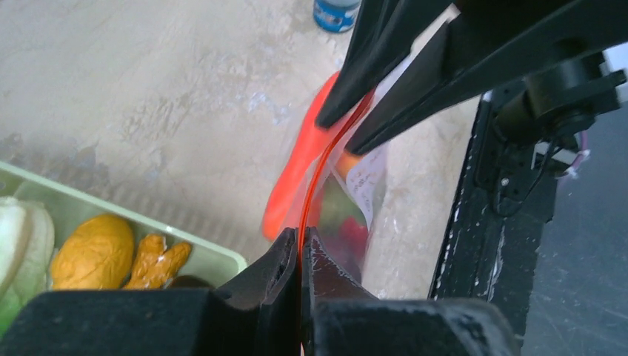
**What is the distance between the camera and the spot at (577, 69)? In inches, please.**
12.0 inches

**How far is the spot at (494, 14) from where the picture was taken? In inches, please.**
3.8 inches

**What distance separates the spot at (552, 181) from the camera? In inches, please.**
16.5 inches

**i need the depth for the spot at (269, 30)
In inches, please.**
17.5 inches

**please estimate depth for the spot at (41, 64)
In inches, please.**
15.5 inches

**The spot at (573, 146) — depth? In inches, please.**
16.7 inches

